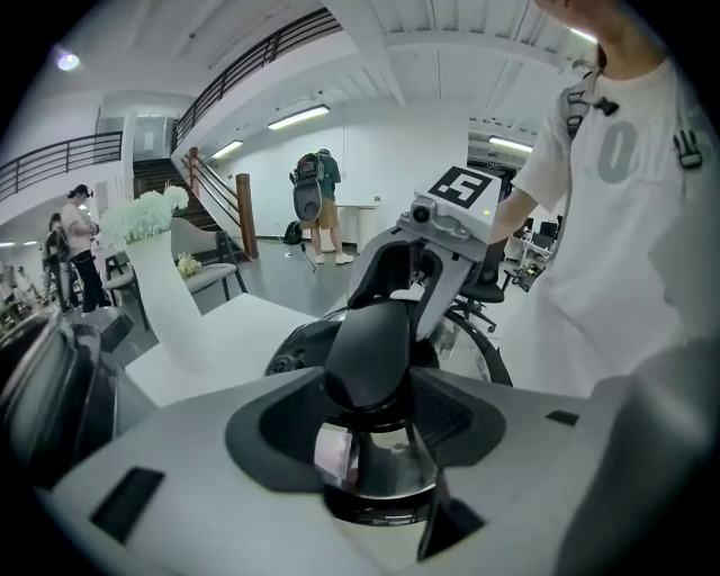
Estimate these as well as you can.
Operator: How far does the camera sit from the spot at pixel x=426, y=378? I need it in centimetres. Roughly is fine. Write numbers in words.
Robot: Seven centimetres
Operator: Please tell me the depth of the spot at pixel x=514, y=302 as seen from the camera. I need it in centimetres. Roughly is fine. Write numbers in words.
Robot: One hundred ninety-seven centimetres
Operator: Estimate how far from the lens the spot at pixel x=267, y=214 is. I need it in centimetres. Roughly is fine. Write numbers in words.
Robot: Three hundred forty-four centimetres
Operator: Quick check: how far is the spot at pixel x=379, y=150 from the spot at pixel x=417, y=378? I need it in centimetres. Roughly is fine. Write numbers in words.
Robot: Three hundred eleven centimetres
Operator: Which is further off, the spot at pixel x=479, y=191 or the spot at pixel x=417, y=378?
Robot: The spot at pixel x=479, y=191
Operator: Quick one: depth of the spot at pixel x=379, y=150? I need it in centimetres. Roughly is fine. Write numbers in words.
Robot: Two hundred twenty-six centimetres
Operator: Estimate the distance that separates the spot at pixel x=267, y=214 and the spot at pixel x=426, y=378. I need it in centimetres. Roughly is fine. Write numbers in words.
Robot: Four hundred forty-two centimetres
Operator: please estimate depth for the spot at pixel x=503, y=351
I need it in centimetres. Roughly is fine. Write numbers in words.
Robot: One hundred twenty-two centimetres
